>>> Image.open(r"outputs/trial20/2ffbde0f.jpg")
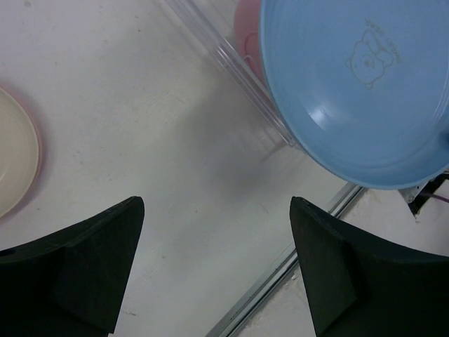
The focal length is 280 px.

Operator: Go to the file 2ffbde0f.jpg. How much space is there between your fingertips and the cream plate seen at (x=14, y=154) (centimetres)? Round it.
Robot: About 35 cm.
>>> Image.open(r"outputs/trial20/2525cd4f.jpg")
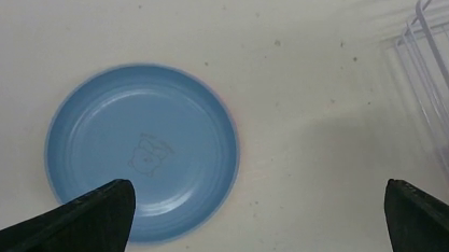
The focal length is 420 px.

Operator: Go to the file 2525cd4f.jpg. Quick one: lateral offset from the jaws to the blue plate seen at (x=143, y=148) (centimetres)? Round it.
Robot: 14 cm to the left.
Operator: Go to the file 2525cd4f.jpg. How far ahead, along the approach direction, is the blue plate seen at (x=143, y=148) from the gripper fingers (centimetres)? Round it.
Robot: About 21 cm.
